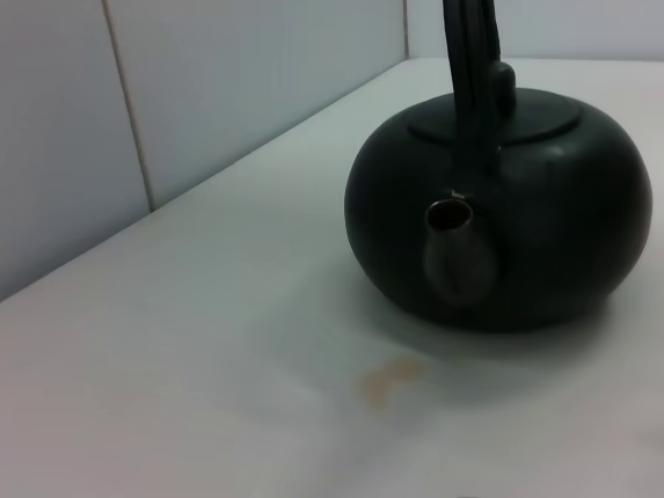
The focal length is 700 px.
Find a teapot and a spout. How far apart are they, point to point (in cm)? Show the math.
Teapot: at (497, 199), depth: about 27.1 cm
Spout: at (461, 261), depth: about 25.3 cm
Difference in the image plane: about 2.9 cm
Depth difference = 27.1 - 25.3 = 1.8 cm
Distance = sqrt(difference in the image plane^2 + depth difference^2) = sqrt(2.9^2 + 1.8^2) = 3.4 cm
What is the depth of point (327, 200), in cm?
46.0
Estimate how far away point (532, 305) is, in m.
0.285
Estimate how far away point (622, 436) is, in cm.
25.1
